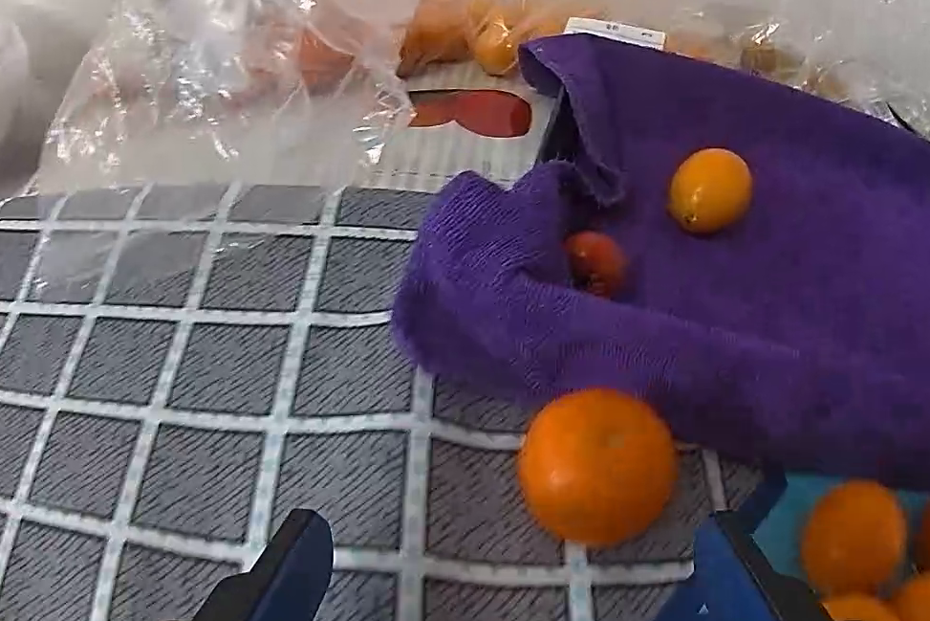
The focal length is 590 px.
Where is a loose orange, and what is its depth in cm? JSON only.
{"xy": [597, 466], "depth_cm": 13.2}
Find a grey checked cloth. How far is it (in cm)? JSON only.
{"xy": [143, 466], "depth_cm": 14.3}
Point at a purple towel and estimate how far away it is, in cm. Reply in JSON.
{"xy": [860, 313], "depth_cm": 20.6}
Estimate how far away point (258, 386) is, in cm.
16.4
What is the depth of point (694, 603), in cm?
13.7
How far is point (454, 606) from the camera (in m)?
0.131
